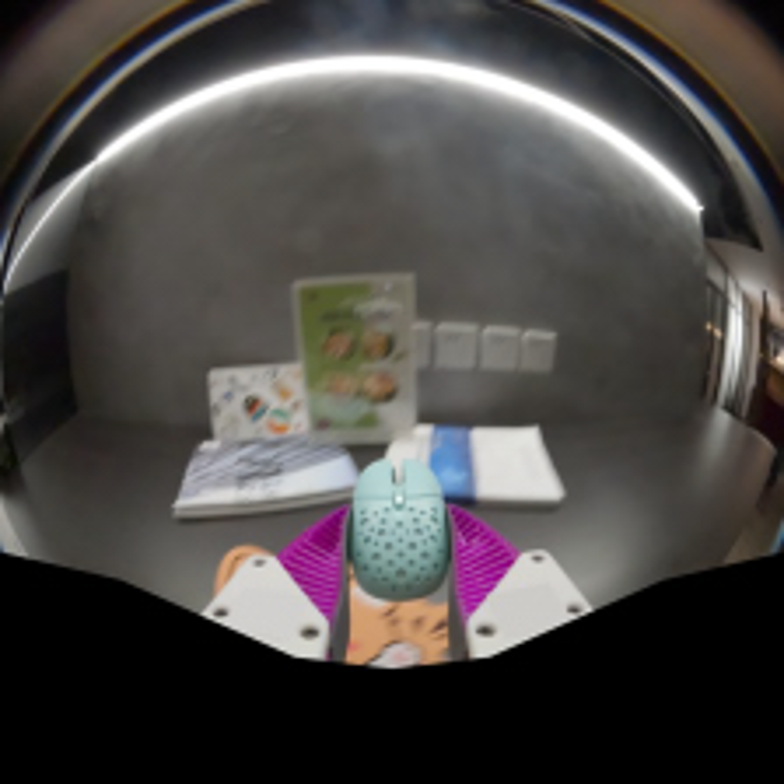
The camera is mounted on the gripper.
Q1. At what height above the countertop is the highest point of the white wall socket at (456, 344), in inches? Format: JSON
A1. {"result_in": 9.2}

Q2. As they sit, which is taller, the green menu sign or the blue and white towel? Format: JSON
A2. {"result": "green menu sign"}

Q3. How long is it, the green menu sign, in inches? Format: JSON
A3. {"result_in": 12.2}

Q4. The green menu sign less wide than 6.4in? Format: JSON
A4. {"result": false}

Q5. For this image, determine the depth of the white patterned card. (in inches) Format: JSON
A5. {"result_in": 23.5}

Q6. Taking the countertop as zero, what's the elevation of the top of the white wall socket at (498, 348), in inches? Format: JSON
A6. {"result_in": 9.1}

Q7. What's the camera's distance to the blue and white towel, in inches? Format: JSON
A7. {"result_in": 19.8}

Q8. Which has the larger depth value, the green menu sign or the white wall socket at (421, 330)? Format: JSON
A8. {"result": "white wall socket"}

